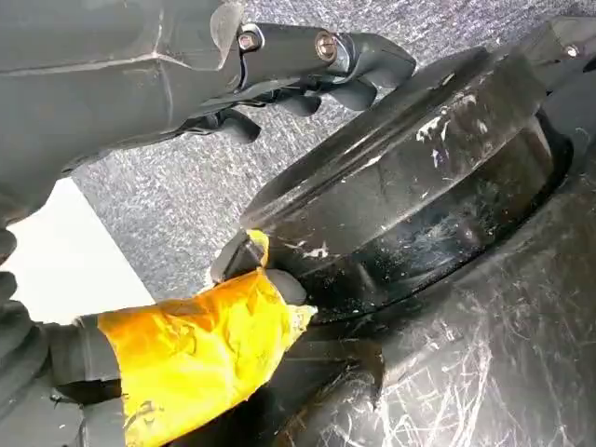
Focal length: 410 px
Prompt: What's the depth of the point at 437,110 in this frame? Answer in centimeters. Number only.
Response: 8.4

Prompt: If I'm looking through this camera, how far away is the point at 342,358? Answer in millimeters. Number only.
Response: 93

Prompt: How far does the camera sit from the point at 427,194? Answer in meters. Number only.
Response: 0.084

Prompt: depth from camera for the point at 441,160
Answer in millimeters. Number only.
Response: 83

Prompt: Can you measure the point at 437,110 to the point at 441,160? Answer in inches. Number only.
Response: 0.4

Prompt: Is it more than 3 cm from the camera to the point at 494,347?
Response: yes

